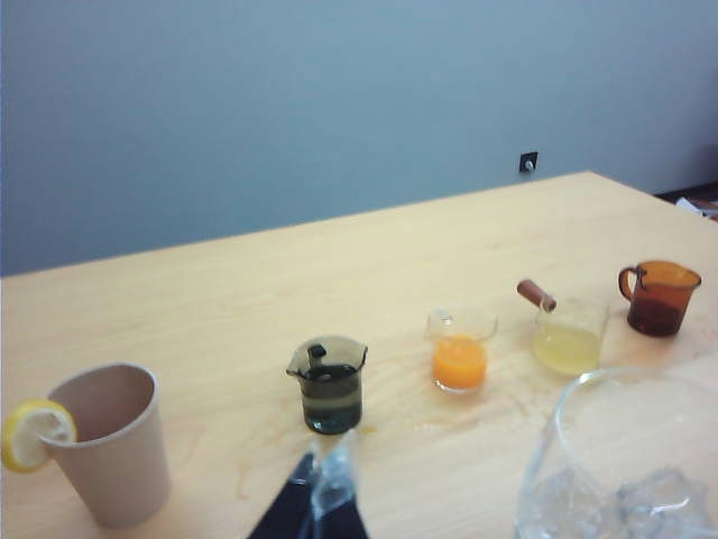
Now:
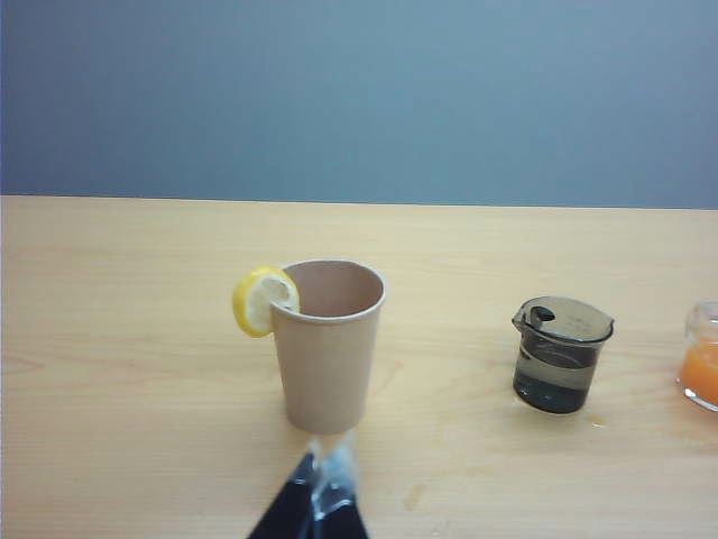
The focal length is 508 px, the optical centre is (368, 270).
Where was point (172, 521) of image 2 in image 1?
out of view
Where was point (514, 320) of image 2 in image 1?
[288, 370]
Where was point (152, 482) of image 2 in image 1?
out of view
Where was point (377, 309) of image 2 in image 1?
[151, 411]
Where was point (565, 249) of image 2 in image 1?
[348, 263]
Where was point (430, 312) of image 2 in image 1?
[229, 363]
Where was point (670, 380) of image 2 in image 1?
[426, 374]
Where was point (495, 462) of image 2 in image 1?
hidden
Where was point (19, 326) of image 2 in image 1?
out of view
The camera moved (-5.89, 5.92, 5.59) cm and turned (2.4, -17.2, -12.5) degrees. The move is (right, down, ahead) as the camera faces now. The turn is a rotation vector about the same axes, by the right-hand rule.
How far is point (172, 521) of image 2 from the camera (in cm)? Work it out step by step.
In image 1: out of view, so can't triangulate
Estimated depth ≈ 26.5 cm
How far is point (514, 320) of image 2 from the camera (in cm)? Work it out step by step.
In image 1: (288, 370)
Lens distortion: small
Corrected for the turn = (288, 370) rotated by (-2.4, 17.2, 12.5) degrees = (418, 388)
Shift in x = 418 − 514 = -96 px
Pixels from centre = 418 − 368 = 50 px
Depth = (focal length × move right − pixels from centre × move ahead) / shift = (508 × (-5.89) − 50 × 5.59) / (-96) = (-2992.12 − 279.5) / (-96) = -3271.62 / (-96) = 34.1 cm
